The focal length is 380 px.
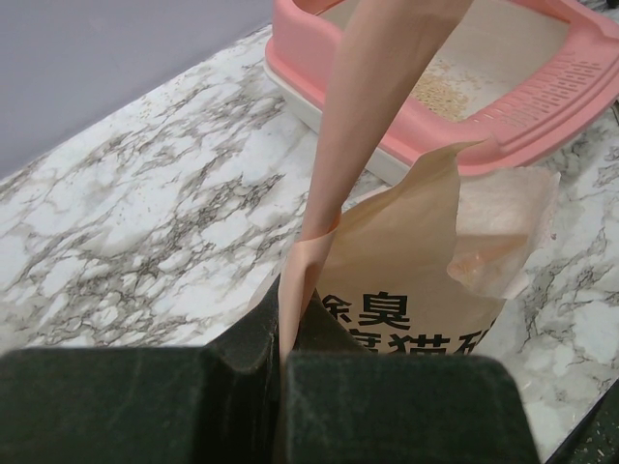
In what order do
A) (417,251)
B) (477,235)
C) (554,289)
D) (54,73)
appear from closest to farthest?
(417,251) → (477,235) → (554,289) → (54,73)

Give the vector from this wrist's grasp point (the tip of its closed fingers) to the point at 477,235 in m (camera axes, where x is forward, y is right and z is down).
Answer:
(0.071, 0.103, -0.019)

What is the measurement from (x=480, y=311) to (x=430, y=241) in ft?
0.169

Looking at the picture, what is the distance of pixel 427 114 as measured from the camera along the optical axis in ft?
1.075

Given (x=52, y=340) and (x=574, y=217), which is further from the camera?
(x=52, y=340)

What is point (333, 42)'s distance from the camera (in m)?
0.358

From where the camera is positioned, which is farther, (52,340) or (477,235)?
(52,340)

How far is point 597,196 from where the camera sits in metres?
0.384

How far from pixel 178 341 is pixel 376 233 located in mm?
301

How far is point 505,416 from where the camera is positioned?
3.0cm

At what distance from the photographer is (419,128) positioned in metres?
0.329

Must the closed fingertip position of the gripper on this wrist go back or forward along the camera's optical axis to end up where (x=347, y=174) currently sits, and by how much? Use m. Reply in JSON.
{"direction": "back", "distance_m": 0.069}

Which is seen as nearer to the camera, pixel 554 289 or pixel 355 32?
pixel 355 32

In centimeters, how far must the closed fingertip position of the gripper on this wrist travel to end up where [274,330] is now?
5.9

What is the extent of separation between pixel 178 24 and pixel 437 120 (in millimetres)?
502

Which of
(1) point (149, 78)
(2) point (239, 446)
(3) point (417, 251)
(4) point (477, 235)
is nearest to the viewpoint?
(2) point (239, 446)

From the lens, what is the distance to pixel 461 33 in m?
0.519

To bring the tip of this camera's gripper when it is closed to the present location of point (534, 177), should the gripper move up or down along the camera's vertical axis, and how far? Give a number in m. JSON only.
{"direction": "up", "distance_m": 0.052}

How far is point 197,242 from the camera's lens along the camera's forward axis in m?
0.443

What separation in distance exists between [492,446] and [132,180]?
1.858ft

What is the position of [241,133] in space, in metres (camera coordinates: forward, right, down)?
(0.533, -0.100, -0.145)

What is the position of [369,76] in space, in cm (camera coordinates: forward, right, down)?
(6.9, 1.1, -2.9)

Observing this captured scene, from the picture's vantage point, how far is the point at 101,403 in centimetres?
3.1

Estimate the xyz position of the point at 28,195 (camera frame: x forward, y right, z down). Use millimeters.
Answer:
(543, -411, -59)

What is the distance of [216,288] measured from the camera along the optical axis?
40.5cm

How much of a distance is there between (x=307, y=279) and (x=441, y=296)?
9.4cm

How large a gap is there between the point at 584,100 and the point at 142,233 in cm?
48.4
